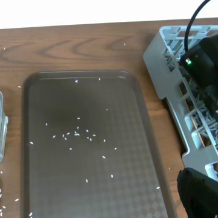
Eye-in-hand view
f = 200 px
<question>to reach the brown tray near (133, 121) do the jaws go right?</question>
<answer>Yes.</answer>
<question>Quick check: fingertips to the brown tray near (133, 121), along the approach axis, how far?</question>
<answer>35.0 cm.</answer>
